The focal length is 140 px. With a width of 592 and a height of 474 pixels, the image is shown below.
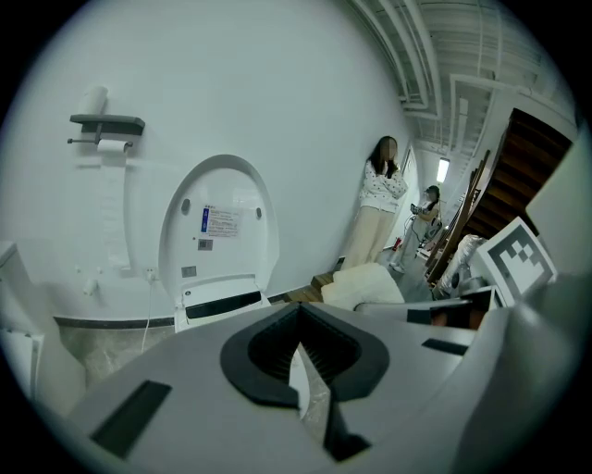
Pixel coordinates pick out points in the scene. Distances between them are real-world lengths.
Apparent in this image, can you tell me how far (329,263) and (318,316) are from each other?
146.7cm

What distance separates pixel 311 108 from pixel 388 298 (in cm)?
91.1

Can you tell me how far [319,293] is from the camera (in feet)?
4.34

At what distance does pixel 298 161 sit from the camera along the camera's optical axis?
725mm

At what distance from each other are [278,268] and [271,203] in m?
0.61

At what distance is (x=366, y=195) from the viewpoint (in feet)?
3.60

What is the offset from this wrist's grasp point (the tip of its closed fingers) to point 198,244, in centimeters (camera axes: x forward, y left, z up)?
(29.2, 33.3, 2.6)

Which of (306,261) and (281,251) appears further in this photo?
(306,261)

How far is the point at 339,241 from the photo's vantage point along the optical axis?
1.42m

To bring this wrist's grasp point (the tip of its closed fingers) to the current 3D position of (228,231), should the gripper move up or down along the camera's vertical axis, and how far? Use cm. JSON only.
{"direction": "up", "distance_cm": 7.0}

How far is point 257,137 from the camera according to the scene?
21.17 inches

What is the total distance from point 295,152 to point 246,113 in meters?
0.32

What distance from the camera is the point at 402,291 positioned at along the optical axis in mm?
1648

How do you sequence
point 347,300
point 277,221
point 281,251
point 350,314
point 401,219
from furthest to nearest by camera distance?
1. point 401,219
2. point 281,251
3. point 277,221
4. point 347,300
5. point 350,314

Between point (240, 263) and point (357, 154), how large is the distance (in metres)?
1.17

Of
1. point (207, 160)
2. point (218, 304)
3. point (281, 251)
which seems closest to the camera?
point (207, 160)

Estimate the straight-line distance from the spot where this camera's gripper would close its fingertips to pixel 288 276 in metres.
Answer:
1.05

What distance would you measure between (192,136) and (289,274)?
1064mm

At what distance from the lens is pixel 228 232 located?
47.2 centimetres

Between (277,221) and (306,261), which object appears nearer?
(277,221)

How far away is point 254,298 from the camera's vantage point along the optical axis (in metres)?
0.53

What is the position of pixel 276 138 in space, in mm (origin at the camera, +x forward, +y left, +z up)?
(589, 103, 474)

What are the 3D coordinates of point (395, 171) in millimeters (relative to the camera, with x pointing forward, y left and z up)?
(999, -845, 561)

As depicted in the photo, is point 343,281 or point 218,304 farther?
point 218,304

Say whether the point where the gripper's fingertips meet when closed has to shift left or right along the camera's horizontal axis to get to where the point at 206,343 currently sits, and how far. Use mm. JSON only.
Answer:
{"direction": "left", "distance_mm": 52}

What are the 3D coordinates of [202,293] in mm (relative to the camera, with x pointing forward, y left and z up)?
(423, 341, -203)

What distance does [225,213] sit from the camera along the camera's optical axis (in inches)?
17.60
